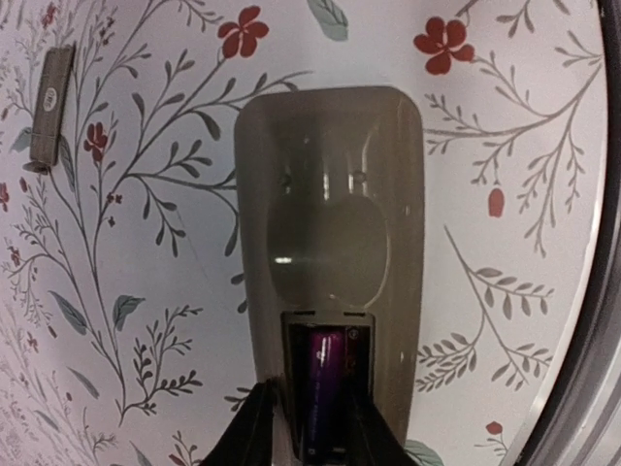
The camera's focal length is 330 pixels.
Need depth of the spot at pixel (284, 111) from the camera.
Approximately 3.1 inches.
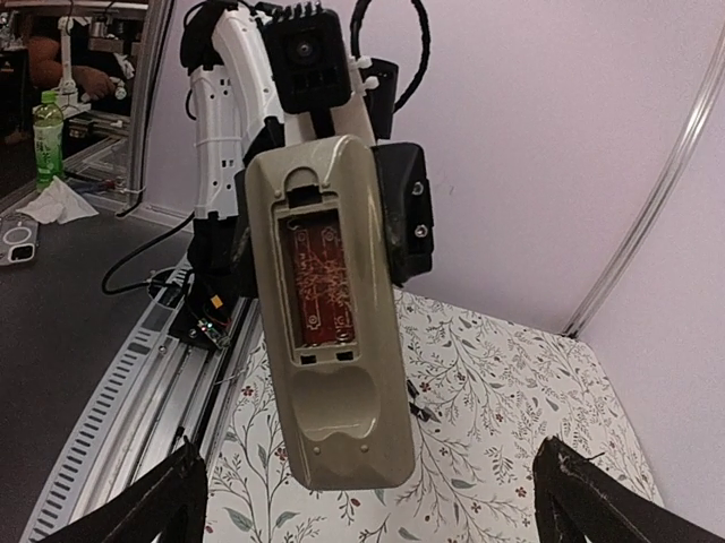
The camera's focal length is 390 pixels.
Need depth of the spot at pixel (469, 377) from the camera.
Approximately 23.1 inches.
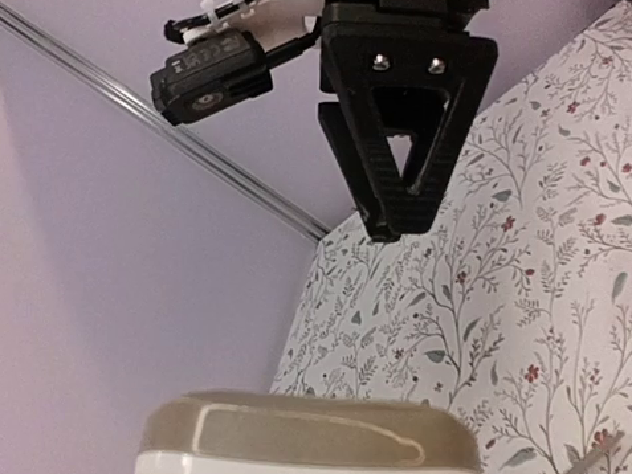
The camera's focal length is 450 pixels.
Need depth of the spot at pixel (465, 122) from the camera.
Approximately 6.3 inches.
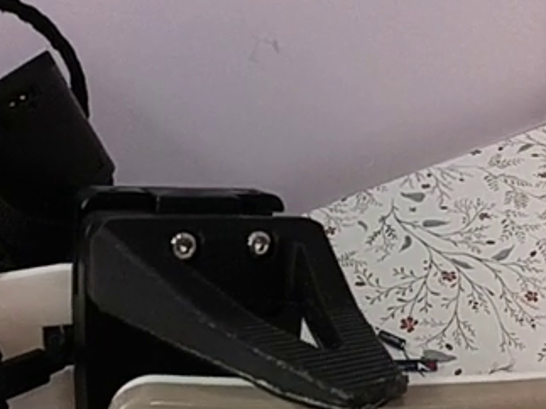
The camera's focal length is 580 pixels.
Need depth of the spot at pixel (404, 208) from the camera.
Approximately 26.9 inches.
